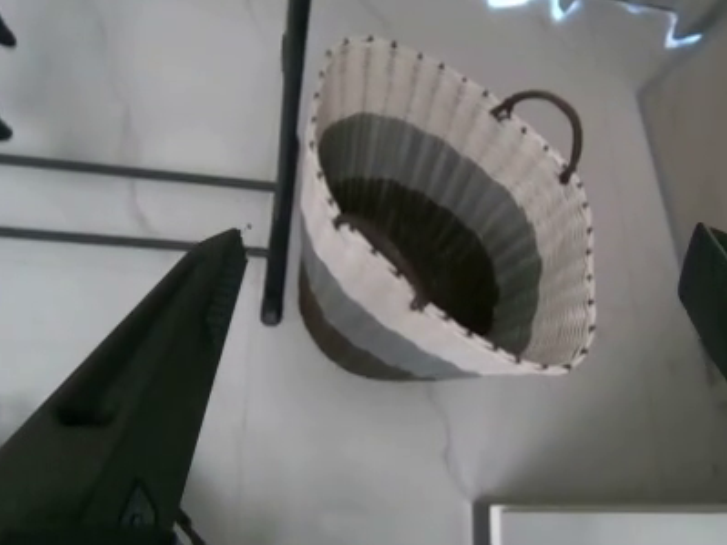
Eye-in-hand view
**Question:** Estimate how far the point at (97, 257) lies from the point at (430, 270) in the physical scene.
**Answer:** approximately 605 millimeters

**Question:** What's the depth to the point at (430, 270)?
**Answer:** approximately 1136 millimeters

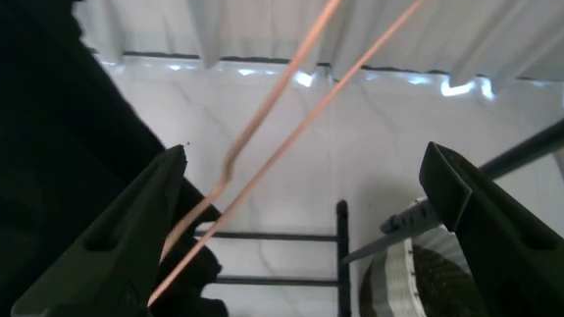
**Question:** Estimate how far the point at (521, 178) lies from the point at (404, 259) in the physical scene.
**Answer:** approximately 905 millimeters

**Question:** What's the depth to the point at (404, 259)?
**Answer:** approximately 631 millimeters

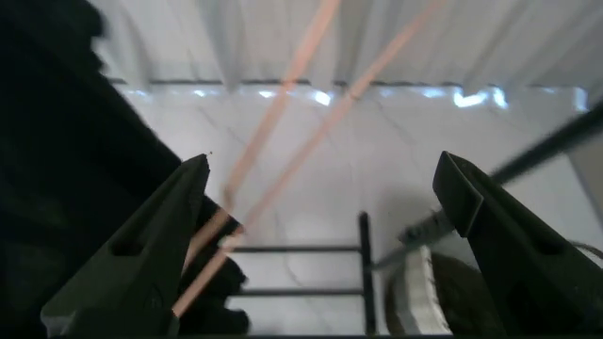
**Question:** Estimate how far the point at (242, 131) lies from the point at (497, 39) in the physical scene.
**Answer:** approximately 1014 millimeters

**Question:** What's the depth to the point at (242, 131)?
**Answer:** approximately 1262 millimeters

